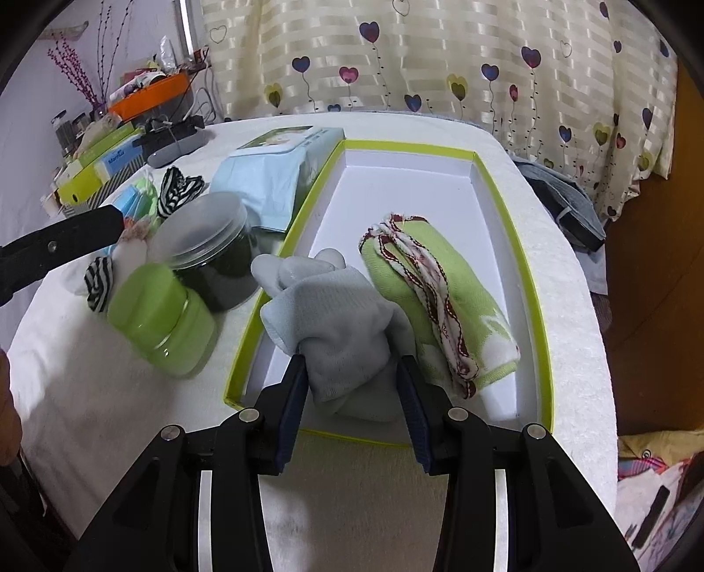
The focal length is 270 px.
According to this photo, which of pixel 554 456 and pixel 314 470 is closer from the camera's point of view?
pixel 554 456

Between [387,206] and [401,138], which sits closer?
[387,206]

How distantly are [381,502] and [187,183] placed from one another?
366 millimetres

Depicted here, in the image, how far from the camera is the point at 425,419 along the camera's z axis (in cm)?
7.6

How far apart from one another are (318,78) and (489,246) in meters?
0.622

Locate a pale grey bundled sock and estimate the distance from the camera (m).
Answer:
(338, 334), 0.107 m

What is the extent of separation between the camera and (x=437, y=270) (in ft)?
0.421

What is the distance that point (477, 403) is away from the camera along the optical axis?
125 mm

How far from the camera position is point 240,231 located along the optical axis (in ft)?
0.494

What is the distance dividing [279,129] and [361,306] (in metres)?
0.230

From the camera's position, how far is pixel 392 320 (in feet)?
0.376

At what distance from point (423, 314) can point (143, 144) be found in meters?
0.599

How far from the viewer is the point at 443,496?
0.326 feet

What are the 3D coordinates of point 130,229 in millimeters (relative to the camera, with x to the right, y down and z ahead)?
(-227, -68, 206)

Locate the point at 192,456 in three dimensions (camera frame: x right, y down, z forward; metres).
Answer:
(-0.047, 0.048, 0.060)

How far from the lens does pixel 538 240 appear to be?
202 mm

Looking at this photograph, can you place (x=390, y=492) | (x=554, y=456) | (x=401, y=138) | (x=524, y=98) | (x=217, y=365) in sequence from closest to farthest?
(x=554, y=456), (x=390, y=492), (x=217, y=365), (x=401, y=138), (x=524, y=98)

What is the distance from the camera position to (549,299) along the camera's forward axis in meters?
0.162
